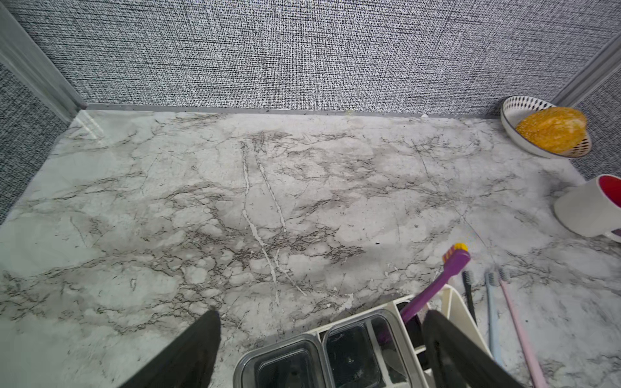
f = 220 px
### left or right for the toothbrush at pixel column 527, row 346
right

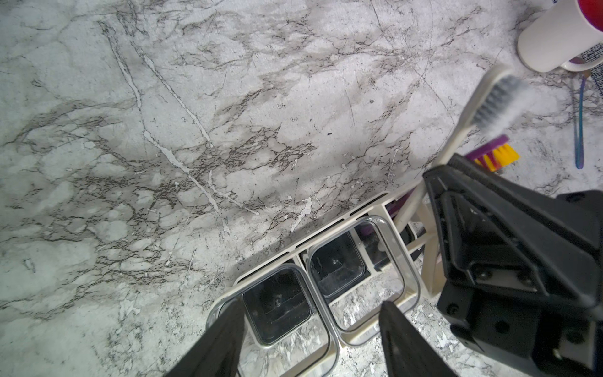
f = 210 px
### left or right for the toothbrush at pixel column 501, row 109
right

